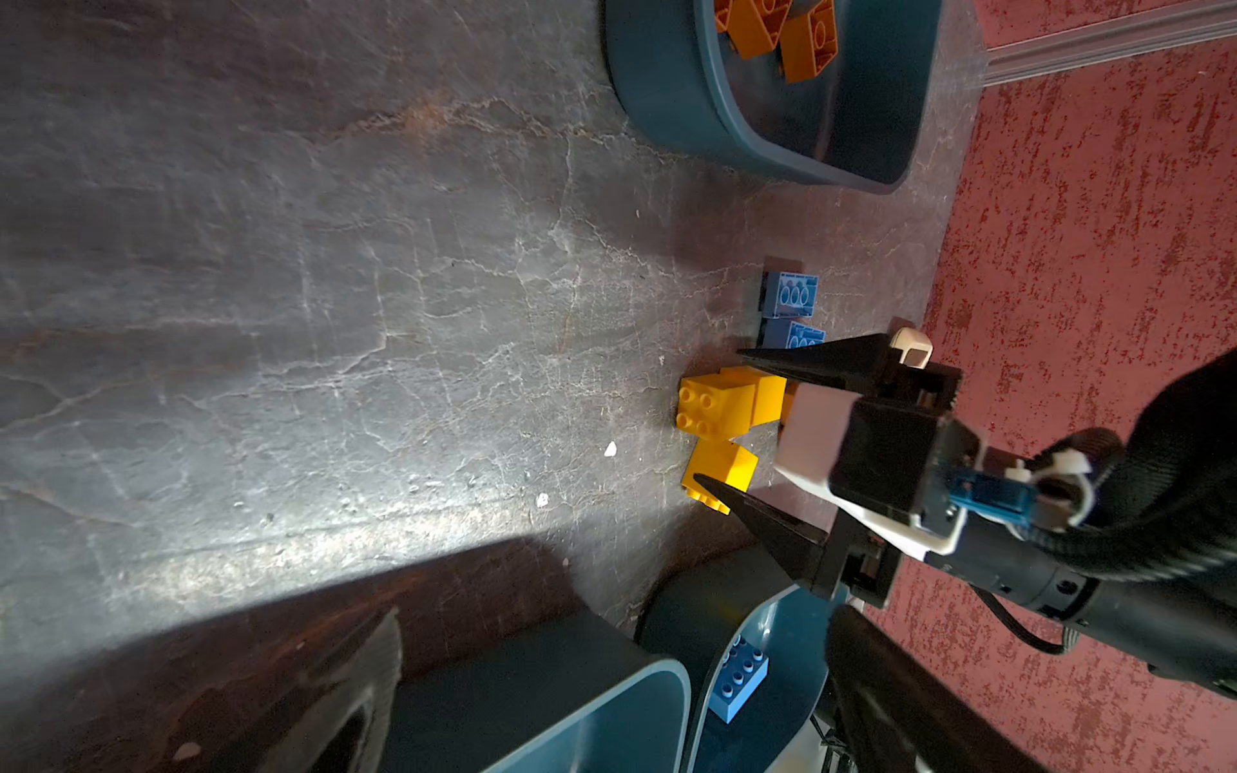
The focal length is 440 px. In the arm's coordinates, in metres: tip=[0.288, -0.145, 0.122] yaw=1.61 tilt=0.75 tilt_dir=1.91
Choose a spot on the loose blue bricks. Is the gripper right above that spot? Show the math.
Loose blue bricks: at (790, 295)
Going straight down, the gripper lands at: (420, 461)
Offset right in the picture ~ 0.276 m
Offset up in the picture ~ 0.050 m
Picture right, in the arm's axes = (cos(yaw), sin(yaw)) = (cos(1.61), sin(1.61)) = (-0.039, 0.999)
Picture up, in the arm's axes = (-sin(yaw), cos(yaw)) = (-0.999, -0.039)
Move = offset right * picture right + offset up * picture up = 0.276 * (-0.039, 0.999) + 0.050 * (-0.999, -0.039) = (-0.061, 0.274) m
Target = tip + move = (0.288, -0.145) + (-0.061, 0.274) = (0.227, 0.129) m
Distance to move = sqrt((-0.061)**2 + 0.274**2) = 0.281 m
Lined up (within 0.02 m)? 0.281 >= 0.02, so no
